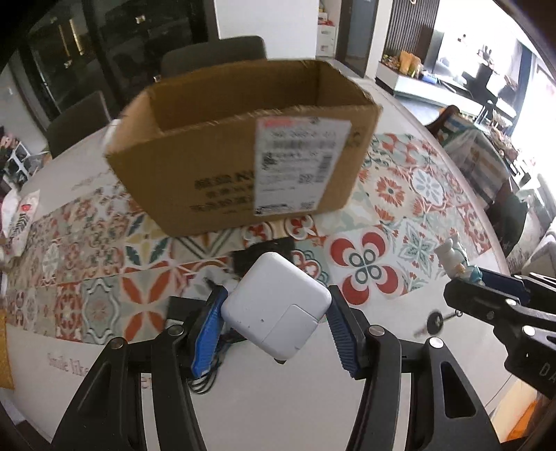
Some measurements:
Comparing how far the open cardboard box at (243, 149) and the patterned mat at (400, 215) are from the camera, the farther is the patterned mat.
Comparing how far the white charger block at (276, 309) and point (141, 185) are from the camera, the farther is point (141, 185).
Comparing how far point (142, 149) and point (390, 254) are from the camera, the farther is point (390, 254).
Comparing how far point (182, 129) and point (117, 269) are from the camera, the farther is point (117, 269).
